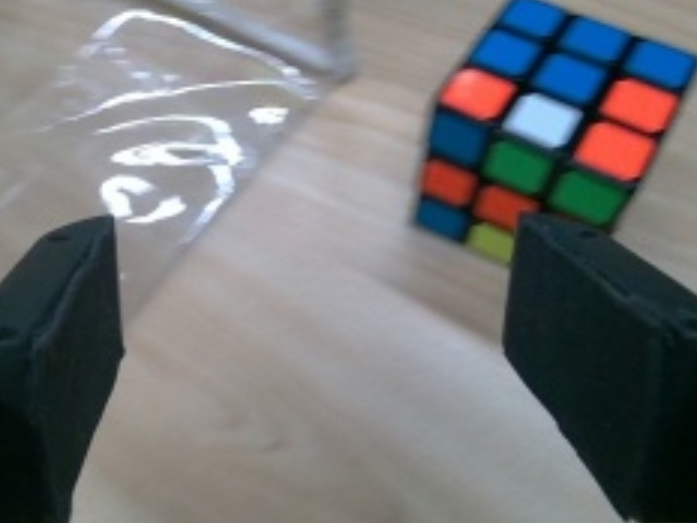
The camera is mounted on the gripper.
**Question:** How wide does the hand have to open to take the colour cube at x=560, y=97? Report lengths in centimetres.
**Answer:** 5.4 centimetres.

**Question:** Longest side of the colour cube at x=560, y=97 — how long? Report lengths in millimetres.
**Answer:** 75 millimetres.

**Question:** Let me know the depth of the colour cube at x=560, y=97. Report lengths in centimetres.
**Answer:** 17.7 centimetres.

